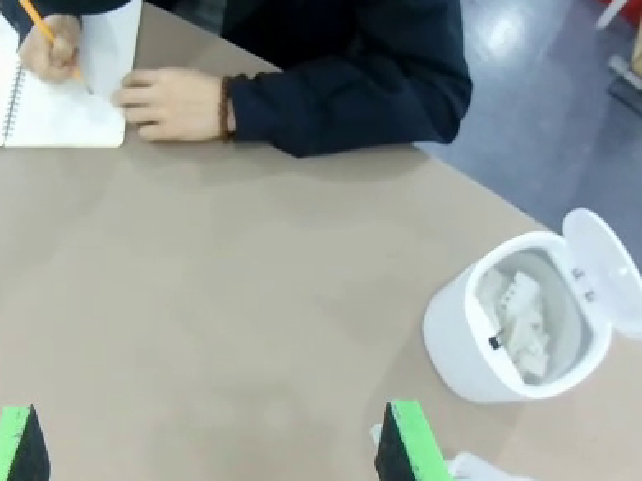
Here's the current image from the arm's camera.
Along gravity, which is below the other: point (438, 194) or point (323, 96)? Point (438, 194).
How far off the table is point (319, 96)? Around 62 mm.
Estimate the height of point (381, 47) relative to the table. Around 73 mm.
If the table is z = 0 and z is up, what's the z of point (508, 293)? Around 58 mm.
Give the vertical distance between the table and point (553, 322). Around 77 mm.
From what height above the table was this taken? Around 590 mm.
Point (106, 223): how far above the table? Around 0 mm.
